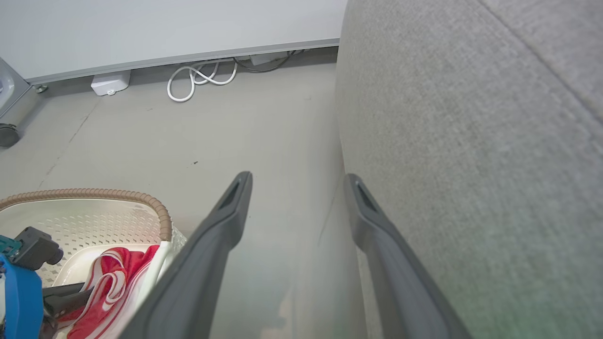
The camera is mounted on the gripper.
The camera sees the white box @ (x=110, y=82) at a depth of 25 in.
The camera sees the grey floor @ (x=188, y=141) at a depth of 20 in.
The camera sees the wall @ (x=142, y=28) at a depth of 20 in.
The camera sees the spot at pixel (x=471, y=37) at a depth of 4 in.
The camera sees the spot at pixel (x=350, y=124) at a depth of 10 in.
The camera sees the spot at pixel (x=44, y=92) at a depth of 27 in.
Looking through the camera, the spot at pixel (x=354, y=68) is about 9 in away.
